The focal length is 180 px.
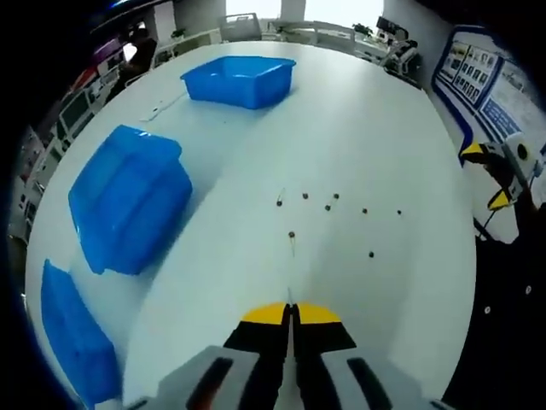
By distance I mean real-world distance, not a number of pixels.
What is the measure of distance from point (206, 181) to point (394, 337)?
0.236 m

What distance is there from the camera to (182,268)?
13.1 centimetres

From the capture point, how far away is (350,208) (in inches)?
6.38

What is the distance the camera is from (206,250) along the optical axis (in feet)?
0.455

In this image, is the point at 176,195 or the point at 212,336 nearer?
the point at 212,336

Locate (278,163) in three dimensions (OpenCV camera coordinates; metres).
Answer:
(-0.007, -0.059, 0.178)

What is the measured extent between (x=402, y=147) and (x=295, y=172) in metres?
0.182

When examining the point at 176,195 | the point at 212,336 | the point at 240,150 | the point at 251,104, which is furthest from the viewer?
the point at 251,104

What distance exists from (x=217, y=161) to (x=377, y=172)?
18.2 cm

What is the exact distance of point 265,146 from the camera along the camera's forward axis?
18.8cm

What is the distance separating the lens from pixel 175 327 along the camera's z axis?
10.9 centimetres

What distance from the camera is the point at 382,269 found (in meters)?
0.140

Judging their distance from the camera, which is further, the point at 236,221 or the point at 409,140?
the point at 409,140

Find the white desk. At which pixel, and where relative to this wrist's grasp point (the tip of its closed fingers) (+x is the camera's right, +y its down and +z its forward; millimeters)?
(375, 128), offset (141, -192, 99)

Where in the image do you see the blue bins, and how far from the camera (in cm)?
(239, 79), 17.3 cm

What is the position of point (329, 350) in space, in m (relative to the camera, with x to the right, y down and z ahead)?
(0.019, 0.056, 0.061)

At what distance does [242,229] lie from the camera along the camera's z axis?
0.486 feet

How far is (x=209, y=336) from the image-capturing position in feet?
0.362

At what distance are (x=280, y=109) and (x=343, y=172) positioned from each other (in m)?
0.136
